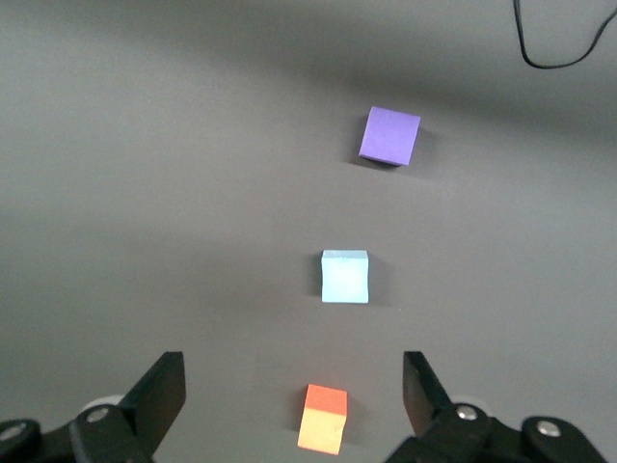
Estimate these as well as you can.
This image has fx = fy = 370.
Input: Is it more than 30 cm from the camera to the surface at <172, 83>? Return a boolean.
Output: true
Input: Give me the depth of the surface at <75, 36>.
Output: 53.3 cm
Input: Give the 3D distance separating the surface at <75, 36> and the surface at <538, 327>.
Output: 78.9 cm
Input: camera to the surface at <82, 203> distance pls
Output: 57.0 cm
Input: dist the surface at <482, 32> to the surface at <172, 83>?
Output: 42.9 cm
